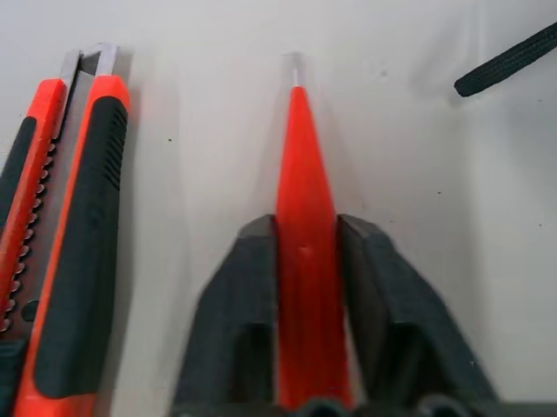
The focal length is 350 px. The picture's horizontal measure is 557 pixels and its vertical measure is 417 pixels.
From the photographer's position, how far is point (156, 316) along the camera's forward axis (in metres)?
0.093

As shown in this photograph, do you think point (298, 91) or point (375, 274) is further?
point (298, 91)

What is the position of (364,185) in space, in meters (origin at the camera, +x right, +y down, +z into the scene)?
(0.026, -0.007, 0.107)

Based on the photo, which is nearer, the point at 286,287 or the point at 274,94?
the point at 286,287

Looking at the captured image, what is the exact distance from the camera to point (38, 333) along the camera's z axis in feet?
0.242

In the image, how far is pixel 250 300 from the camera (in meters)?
0.063

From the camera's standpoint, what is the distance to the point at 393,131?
0.371 feet

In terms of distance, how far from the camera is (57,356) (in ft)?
0.236

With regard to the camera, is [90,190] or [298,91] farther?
[298,91]

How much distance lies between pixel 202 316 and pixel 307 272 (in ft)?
0.107

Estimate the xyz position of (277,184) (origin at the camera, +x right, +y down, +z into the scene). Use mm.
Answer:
(-1, -8, 108)

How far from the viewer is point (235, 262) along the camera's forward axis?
71mm

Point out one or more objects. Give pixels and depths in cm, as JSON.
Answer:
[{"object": "orange-and-black utility knife", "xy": [65, 234], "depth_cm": 8.3}]

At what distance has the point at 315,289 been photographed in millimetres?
86

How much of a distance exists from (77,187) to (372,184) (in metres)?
0.083

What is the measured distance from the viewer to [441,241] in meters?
0.098

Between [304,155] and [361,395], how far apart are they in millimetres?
63

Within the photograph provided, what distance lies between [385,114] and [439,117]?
0.058ft
